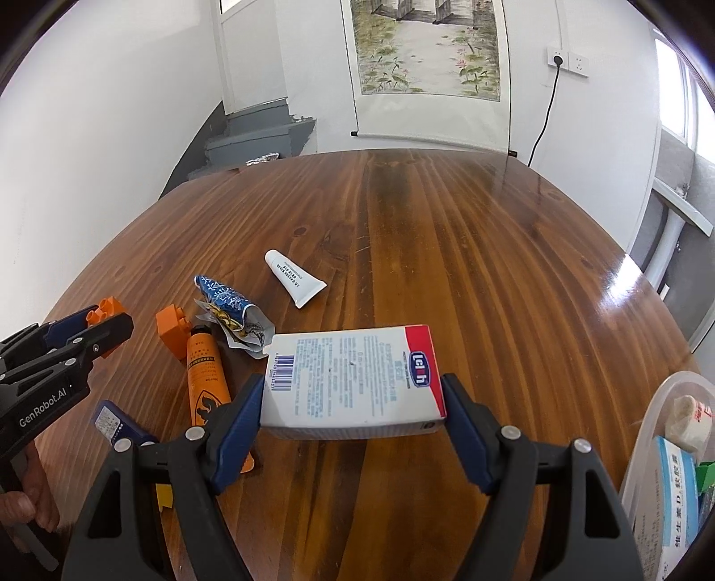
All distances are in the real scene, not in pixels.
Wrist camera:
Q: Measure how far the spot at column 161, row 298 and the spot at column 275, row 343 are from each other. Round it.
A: Best guess: 0.22 m.
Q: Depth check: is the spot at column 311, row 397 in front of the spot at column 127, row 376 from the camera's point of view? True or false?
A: true
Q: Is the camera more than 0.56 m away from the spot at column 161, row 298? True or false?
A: false
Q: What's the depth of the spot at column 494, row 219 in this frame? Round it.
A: About 0.30 m from the camera.
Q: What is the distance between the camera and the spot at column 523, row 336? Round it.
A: Depth: 0.17 m.
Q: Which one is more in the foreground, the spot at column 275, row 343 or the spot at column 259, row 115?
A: The nearer one is the spot at column 275, row 343.
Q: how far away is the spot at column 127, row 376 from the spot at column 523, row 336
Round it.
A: About 0.33 m apart.
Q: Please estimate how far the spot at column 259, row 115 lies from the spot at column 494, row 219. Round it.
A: They're about 1.83 m apart.
